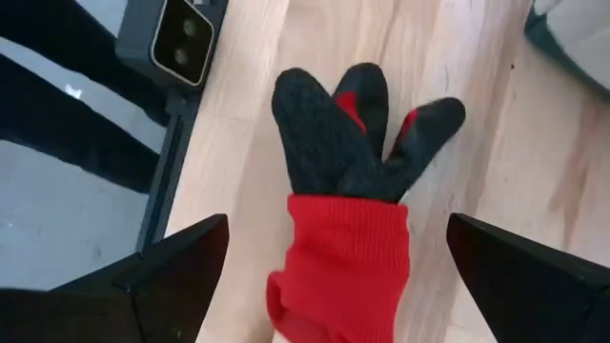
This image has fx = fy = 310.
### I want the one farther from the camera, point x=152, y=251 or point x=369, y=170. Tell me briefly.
Point x=369, y=170 sits farther back.

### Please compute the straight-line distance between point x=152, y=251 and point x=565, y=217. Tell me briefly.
Somewhere around 19.5 cm.

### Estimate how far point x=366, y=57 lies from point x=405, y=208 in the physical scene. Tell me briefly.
~10.2 cm

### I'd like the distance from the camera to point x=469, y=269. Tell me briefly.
Around 9.2 cm.

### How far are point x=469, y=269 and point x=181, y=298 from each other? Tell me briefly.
About 8.2 cm, straight-line.

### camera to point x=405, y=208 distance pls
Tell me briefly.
Point x=405, y=208 sits about 14.0 cm away.

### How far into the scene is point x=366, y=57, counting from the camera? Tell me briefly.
Close to 19.0 cm.

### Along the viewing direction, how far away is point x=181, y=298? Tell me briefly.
7.6 cm from the camera.

